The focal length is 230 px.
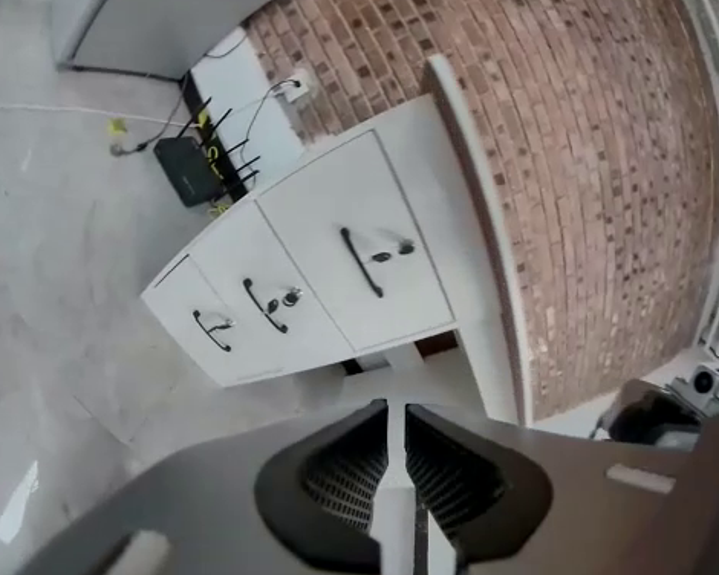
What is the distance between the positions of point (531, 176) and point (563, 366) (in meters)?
1.12

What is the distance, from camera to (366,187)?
0.28m

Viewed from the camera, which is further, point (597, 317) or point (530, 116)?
point (597, 317)

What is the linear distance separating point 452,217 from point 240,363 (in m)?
0.53

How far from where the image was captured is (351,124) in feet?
2.42

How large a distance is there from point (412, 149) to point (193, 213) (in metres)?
0.79

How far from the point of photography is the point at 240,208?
323 millimetres

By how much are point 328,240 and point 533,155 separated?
0.85 meters

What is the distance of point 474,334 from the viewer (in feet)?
1.22

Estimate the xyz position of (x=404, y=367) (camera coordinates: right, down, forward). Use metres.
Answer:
(0.204, 0.376, 1.024)

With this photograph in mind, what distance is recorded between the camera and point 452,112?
0.592 ft

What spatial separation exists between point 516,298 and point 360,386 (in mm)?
967

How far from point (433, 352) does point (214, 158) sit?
1257 mm

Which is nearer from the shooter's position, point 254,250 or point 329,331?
point 254,250

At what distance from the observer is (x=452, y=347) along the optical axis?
3.242 ft

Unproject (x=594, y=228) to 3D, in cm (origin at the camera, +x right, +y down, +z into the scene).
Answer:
(99.1, -26.5, 67.6)

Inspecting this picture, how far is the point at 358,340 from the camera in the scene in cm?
40.6

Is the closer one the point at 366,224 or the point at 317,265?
the point at 366,224

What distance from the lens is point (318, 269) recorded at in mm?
348

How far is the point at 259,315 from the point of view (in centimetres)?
41.9

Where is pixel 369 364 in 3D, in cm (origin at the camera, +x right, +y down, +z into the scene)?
(4.5, 39.5, 114.5)

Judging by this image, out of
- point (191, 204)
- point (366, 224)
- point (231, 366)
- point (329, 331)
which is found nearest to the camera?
point (366, 224)

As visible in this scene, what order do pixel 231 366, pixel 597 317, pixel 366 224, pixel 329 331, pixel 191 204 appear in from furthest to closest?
pixel 597 317, pixel 191 204, pixel 231 366, pixel 329 331, pixel 366 224
